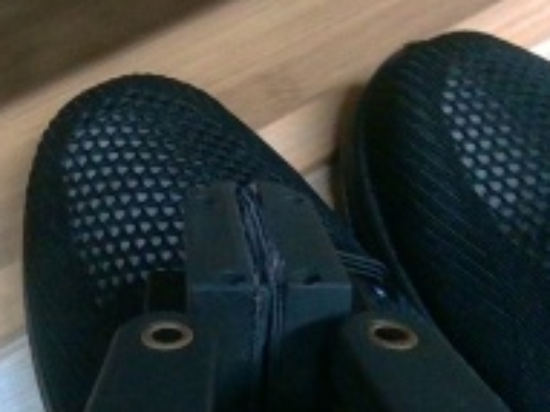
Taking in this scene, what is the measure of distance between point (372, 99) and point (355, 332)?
0.451ft

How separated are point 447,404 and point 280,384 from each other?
0.086ft

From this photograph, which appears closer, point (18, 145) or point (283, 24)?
point (18, 145)

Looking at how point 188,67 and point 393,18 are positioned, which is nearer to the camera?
point 188,67

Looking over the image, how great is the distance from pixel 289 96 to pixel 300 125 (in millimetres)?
14

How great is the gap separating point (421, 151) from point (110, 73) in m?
0.115

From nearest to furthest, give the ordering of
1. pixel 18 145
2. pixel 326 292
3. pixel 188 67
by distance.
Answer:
1. pixel 326 292
2. pixel 18 145
3. pixel 188 67

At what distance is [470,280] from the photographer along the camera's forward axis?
175 mm

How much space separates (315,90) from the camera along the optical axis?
23.8 centimetres

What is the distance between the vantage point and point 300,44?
246 millimetres

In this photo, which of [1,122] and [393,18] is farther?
[393,18]

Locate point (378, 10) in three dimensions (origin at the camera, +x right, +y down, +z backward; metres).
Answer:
(0.040, -0.078, -0.258)

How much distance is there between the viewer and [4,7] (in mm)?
231

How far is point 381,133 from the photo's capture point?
0.645ft

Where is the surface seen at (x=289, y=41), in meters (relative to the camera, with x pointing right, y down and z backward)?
(0.005, -0.063, -0.245)

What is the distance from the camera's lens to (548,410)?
16.0 centimetres

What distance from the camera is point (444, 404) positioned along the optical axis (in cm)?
6.5

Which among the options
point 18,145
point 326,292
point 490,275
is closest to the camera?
point 326,292

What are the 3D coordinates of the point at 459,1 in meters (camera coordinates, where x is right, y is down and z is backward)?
(0.073, -0.082, -0.266)

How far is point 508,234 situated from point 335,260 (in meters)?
0.099

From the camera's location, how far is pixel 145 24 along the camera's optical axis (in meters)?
0.238

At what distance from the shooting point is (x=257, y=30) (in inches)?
9.66

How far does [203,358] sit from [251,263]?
0.063 ft
